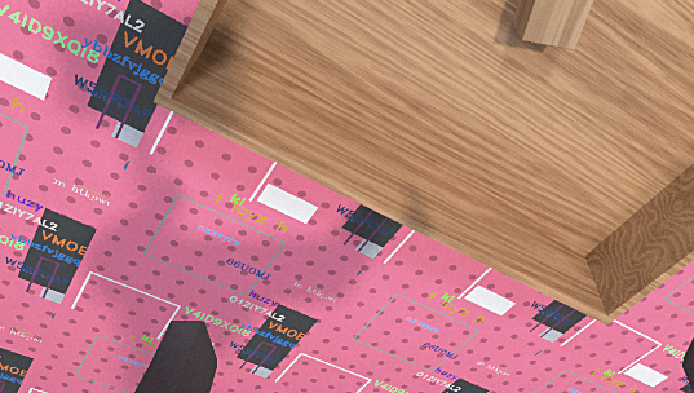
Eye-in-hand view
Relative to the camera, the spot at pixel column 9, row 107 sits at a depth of 317 mm.
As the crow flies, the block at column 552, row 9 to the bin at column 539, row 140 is 87 mm.
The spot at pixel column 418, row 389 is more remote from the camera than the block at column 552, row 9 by 225 mm.
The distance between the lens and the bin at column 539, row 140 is 301 mm.
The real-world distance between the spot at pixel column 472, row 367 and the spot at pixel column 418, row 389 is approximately 50 mm.
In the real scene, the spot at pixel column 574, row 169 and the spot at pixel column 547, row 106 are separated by 46 mm, point to point.
